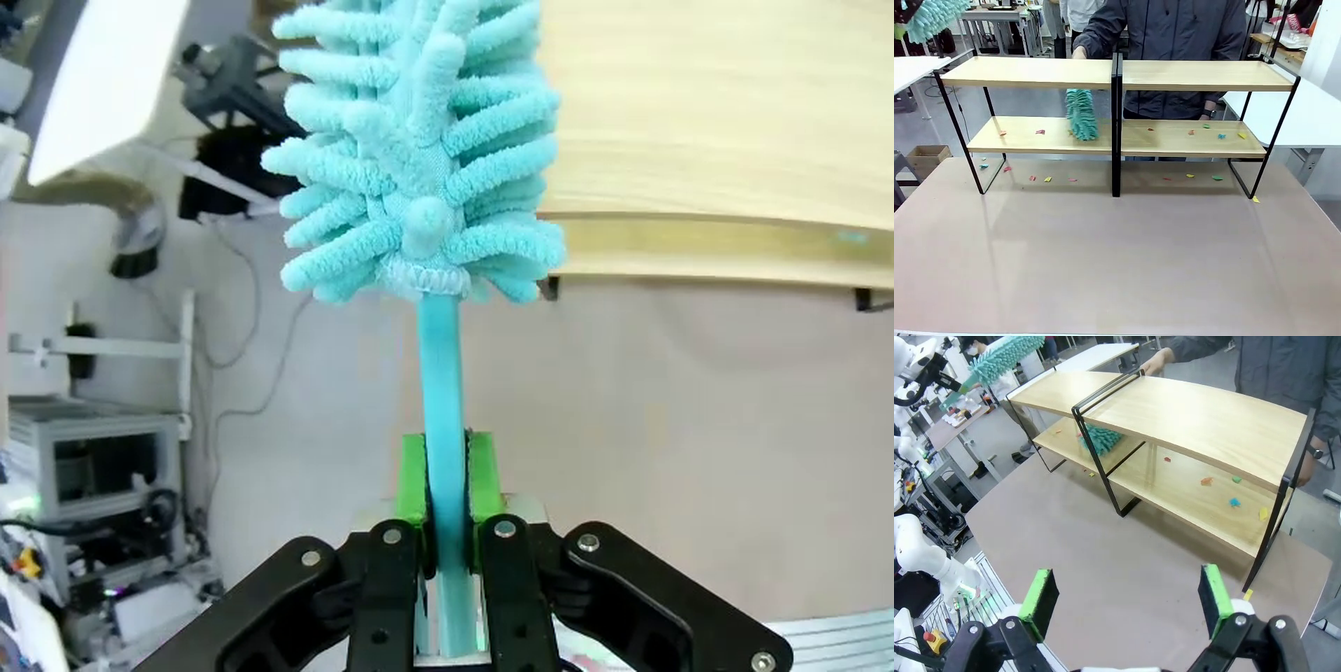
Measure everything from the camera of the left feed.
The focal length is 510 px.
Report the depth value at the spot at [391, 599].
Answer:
8.8 cm
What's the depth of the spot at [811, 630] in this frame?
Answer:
48.6 cm
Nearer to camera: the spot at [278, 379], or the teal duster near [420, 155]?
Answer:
the teal duster near [420, 155]
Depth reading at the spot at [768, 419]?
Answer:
51.0 cm
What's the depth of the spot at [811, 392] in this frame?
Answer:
49.4 cm
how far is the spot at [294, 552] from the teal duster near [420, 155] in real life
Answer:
8.6 cm
